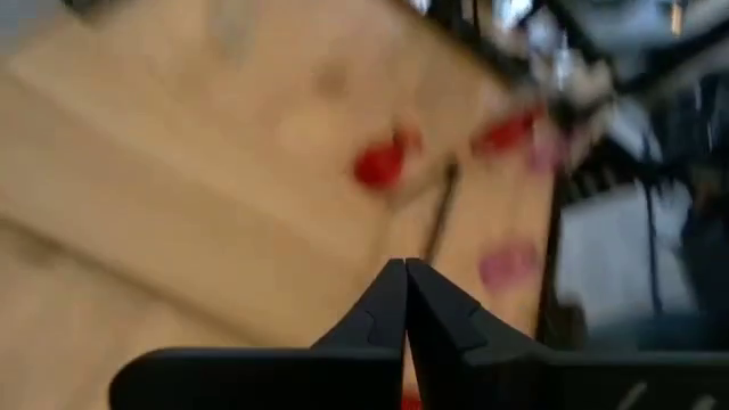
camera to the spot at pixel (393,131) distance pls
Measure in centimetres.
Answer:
Estimated at 56.5 cm.
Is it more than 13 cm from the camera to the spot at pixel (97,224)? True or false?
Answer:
True.
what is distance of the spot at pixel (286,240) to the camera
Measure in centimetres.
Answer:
The camera is 38.8 cm from the spot at pixel (286,240).
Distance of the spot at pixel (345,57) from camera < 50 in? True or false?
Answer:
True.
